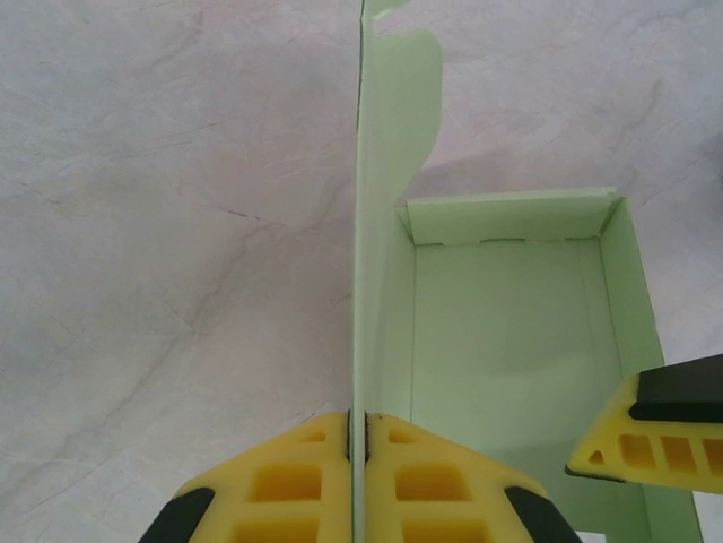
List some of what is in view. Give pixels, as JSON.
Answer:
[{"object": "paper box", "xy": [358, 339]}]

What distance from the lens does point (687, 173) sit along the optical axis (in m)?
0.330

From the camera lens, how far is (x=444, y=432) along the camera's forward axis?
0.748ft

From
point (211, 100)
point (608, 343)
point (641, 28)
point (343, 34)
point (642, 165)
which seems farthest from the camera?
point (641, 28)

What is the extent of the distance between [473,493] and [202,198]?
0.722ft

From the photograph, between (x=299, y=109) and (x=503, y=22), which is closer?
(x=299, y=109)

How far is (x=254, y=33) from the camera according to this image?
11.15 inches

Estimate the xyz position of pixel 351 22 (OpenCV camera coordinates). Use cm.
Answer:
(-0.2, -17.3, 30.3)

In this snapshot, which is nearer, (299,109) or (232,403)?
(232,403)

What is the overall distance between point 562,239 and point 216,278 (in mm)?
200

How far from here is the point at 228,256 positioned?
0.238 m

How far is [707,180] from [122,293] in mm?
408

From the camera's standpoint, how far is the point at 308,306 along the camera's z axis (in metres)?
0.239

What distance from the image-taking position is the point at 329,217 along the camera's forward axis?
0.257m

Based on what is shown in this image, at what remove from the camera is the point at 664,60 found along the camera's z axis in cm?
36.3

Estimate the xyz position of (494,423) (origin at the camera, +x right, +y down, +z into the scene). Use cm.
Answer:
(7.2, 7.8, 23.0)

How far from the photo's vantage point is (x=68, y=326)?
0.692 feet

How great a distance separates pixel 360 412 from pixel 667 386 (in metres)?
0.113
